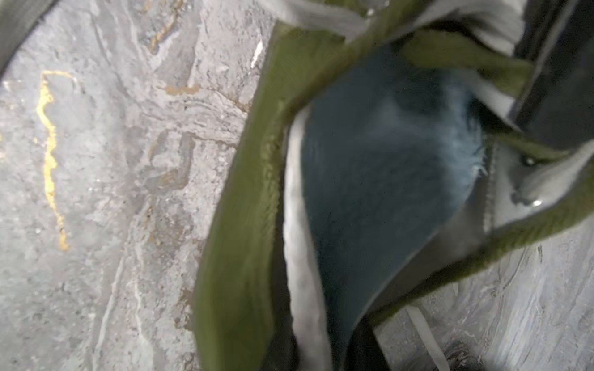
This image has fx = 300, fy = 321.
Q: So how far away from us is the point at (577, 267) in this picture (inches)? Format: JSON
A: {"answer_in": 12.3}
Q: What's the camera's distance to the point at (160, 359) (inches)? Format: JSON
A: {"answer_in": 6.8}
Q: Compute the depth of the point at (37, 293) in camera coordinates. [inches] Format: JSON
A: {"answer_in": 5.6}
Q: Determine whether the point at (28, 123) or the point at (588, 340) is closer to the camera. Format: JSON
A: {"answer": "point at (28, 123)"}
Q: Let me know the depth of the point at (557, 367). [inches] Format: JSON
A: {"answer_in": 15.1}
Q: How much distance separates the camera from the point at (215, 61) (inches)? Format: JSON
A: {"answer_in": 5.1}
